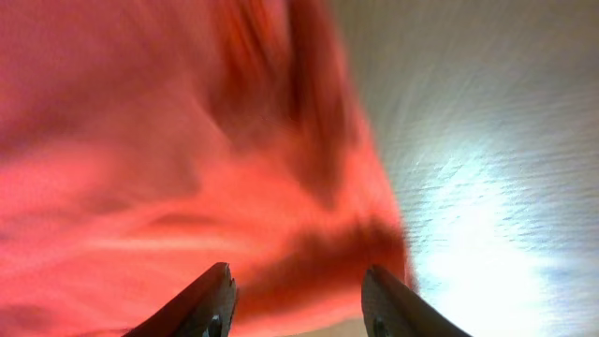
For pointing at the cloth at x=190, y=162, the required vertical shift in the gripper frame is up.
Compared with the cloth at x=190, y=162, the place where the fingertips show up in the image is lower.
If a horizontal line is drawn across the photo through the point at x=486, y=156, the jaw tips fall below it.
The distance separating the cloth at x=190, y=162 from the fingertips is 58 millimetres.
